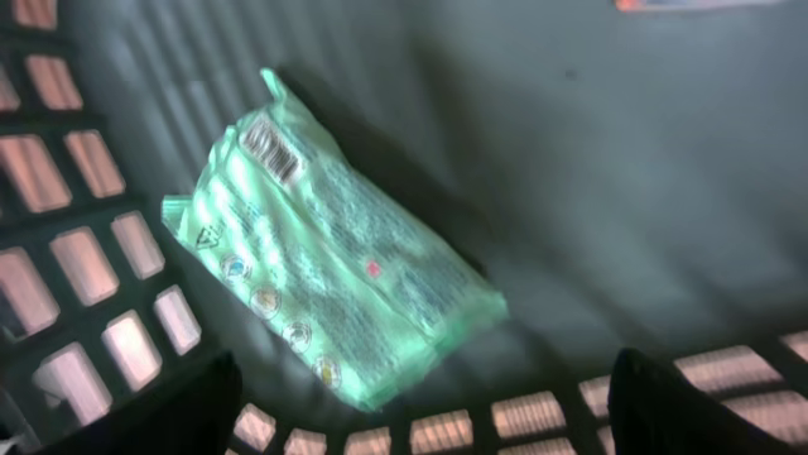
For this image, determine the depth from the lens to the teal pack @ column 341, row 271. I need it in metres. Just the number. 0.161
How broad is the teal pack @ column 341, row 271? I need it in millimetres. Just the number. 72
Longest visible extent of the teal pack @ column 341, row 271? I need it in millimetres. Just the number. 127
